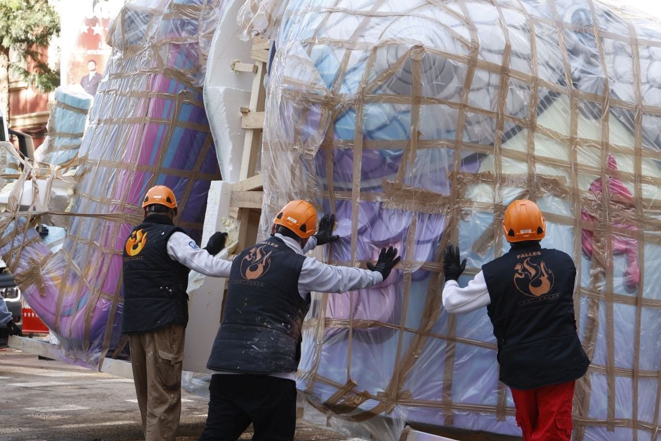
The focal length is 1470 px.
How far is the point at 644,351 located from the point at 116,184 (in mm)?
3764

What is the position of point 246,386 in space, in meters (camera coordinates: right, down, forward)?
(-0.39, 0.77, 6.82)

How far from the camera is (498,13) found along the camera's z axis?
7.16 metres

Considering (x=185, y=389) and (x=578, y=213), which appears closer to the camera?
(x=578, y=213)

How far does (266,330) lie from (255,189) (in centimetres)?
173

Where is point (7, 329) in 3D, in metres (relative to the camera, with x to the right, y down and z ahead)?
(-3.18, 1.07, 14.42)

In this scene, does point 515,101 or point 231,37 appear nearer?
point 515,101

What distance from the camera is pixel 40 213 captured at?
32.5 feet

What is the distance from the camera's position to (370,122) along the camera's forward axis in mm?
7014

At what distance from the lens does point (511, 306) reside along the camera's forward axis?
6.70 metres

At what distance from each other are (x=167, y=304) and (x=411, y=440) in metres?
1.85

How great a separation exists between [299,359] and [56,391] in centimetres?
696

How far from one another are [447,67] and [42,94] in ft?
70.8

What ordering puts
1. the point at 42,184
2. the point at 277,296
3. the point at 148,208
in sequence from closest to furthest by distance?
the point at 277,296 < the point at 148,208 < the point at 42,184

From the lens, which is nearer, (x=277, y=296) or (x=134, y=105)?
(x=277, y=296)

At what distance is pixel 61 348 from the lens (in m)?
10.1

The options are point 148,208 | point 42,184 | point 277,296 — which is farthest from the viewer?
point 42,184

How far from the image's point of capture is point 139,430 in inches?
433

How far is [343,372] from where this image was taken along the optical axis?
281 inches

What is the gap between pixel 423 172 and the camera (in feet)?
22.8

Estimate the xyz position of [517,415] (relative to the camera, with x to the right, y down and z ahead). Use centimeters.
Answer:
(86, 90, 688)

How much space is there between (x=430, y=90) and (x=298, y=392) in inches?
65.6

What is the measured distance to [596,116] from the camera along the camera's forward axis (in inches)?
282
